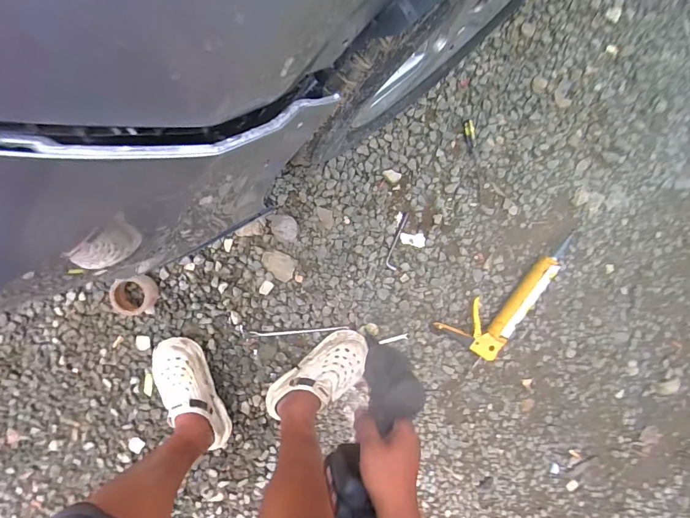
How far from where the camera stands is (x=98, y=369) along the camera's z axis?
3.324ft

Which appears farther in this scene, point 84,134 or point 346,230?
point 346,230

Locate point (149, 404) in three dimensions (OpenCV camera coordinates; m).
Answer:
(-0.504, 0.373, 1.025)

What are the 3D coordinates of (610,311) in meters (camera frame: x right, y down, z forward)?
(0.669, 0.132, 1.004)

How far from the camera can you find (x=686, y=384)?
1058mm

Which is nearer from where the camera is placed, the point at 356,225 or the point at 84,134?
the point at 84,134

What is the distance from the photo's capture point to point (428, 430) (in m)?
1.058

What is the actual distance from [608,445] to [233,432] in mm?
1010

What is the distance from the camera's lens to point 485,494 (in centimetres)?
109.3

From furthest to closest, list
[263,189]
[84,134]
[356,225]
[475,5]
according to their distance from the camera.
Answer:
[356,225]
[475,5]
[263,189]
[84,134]

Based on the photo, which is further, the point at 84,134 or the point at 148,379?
the point at 148,379

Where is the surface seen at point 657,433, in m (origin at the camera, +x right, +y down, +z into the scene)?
(0.855, 0.478, 1.091)

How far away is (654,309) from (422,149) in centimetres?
71.6

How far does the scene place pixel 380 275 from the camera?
0.991 meters

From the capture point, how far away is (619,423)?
1063 mm

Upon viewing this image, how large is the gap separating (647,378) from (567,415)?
22.3 centimetres

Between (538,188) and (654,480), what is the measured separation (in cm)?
90.9

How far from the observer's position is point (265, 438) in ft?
3.453

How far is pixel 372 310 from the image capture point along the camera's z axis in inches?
39.56

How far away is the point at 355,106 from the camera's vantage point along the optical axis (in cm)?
45.8

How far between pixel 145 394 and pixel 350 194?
2.385 ft

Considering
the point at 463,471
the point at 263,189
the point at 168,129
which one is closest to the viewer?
the point at 168,129

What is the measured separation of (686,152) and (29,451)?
5.856 ft
